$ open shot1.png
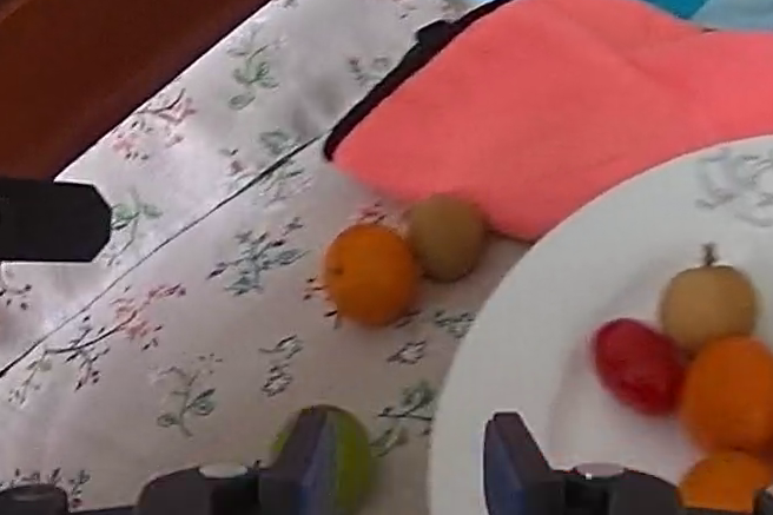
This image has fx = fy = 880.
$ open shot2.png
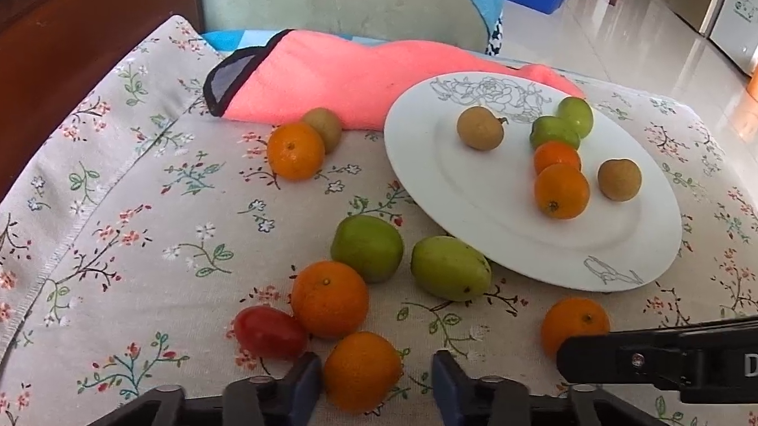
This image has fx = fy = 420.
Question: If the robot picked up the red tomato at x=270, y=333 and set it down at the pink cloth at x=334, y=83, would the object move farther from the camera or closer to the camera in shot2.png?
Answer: Farther

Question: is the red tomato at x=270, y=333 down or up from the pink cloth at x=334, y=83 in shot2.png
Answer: Down

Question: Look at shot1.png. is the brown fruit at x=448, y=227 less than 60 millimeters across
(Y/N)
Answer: Y

